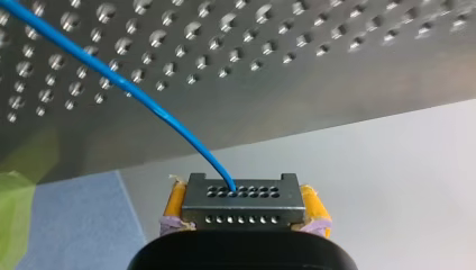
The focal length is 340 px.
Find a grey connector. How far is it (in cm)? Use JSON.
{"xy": [241, 213], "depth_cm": 11.1}
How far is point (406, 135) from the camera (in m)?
0.403
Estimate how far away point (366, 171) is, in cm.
45.2
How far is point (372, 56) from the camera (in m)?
0.206
